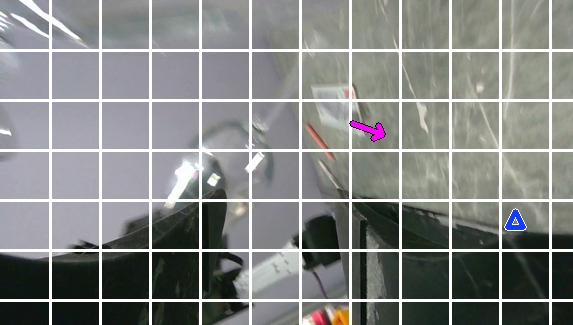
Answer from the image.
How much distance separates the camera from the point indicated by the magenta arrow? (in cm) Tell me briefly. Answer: 42.5 cm from the camera.
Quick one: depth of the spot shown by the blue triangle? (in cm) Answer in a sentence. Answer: The camera is 26.3 cm from the spot shown by the blue triangle.
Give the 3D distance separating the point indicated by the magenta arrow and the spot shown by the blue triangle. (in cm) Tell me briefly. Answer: Estimated: 20.0 cm.
